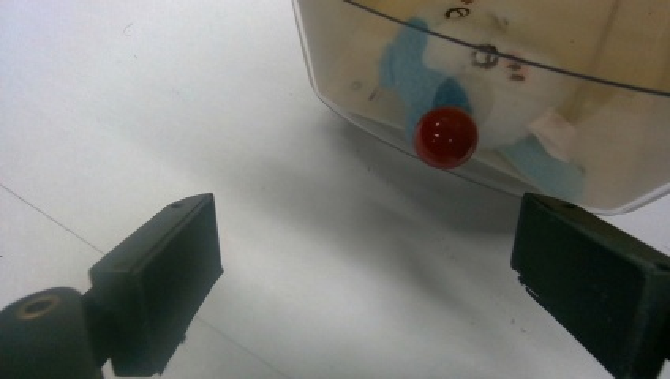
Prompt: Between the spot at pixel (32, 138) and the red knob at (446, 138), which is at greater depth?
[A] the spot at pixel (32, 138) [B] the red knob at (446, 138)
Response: A

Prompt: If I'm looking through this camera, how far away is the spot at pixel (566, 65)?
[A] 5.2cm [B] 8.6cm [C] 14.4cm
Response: C

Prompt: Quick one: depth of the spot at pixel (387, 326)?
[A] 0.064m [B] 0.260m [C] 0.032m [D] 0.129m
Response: D

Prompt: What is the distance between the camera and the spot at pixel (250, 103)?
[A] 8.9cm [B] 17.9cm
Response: B

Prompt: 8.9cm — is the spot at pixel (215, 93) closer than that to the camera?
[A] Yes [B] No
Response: B

